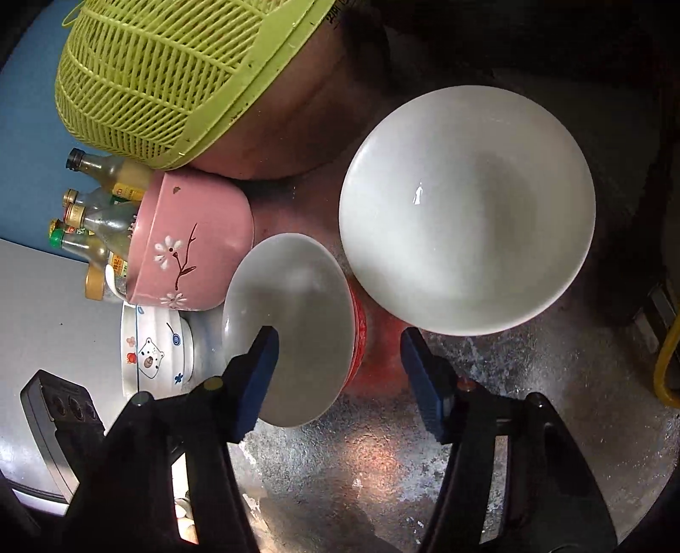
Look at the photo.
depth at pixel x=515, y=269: 0.093 metres
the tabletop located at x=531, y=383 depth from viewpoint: 0.092 metres
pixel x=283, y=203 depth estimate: 0.235 metres
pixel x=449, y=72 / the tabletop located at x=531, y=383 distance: 0.219 metres
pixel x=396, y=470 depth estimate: 0.122 metres
